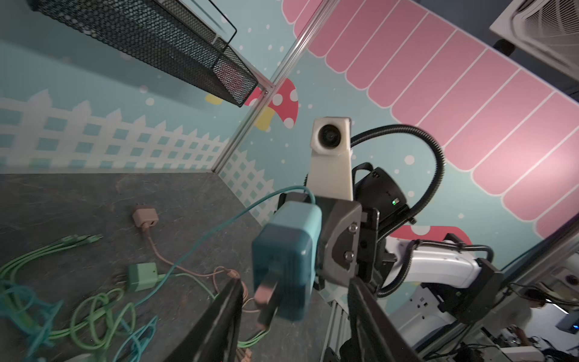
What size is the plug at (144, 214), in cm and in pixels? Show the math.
Physical size ~ 5.4 cm
Endpoints: (141, 205), (149, 227)
Size in the image = sqrt((149 - 141)**2 + (227 - 205)**2) = 23 px
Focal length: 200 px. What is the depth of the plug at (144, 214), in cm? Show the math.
Distance = focal length * physical size / size in the image = 200 * 5.4 / 23 = 47.0 cm
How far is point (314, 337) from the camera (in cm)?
58.7
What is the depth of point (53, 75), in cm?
37.7
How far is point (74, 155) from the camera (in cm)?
48.6
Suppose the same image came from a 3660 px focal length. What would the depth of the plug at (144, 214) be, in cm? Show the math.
Distance = focal length * physical size / size in the image = 3660 * 5.4 / 23 = 859.3 cm
